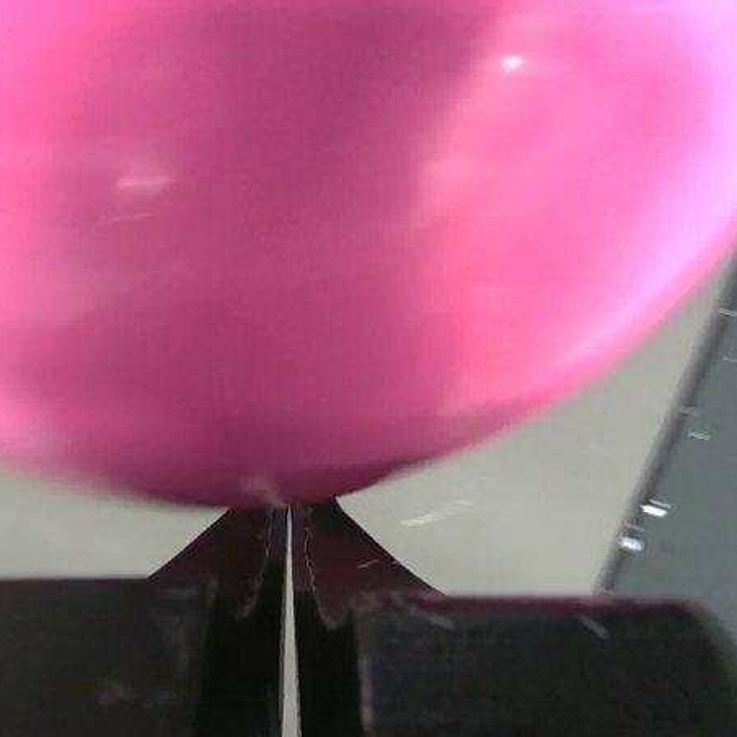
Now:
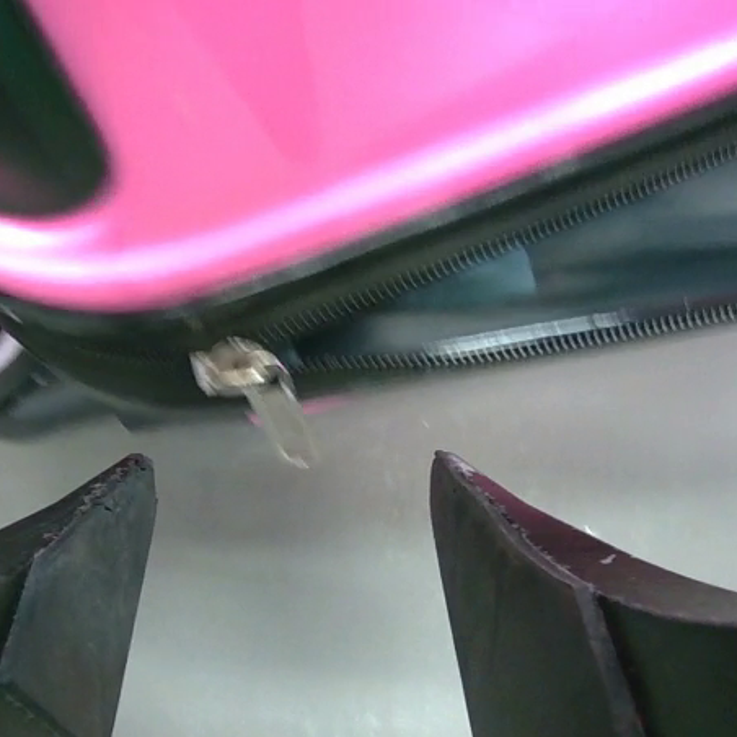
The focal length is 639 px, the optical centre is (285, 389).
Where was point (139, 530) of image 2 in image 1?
on the gripper
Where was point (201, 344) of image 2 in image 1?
moved
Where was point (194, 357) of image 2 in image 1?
moved
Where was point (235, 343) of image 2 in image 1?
moved
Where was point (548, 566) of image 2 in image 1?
on the gripper
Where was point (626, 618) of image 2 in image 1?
on the gripper
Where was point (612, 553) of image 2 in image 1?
on the gripper
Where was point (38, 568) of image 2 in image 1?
on the gripper
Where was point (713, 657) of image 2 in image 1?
on the gripper
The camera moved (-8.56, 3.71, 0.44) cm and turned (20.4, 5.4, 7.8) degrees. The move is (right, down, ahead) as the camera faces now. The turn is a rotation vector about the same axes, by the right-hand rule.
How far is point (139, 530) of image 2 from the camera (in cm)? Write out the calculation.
In image 1: it moves with the camera, so can't triangulate
Depth by eye ≈ 13.7 cm
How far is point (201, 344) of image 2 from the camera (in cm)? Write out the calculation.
In image 1: it moved, so can't triangulate
Depth by eye ≈ 13.5 cm
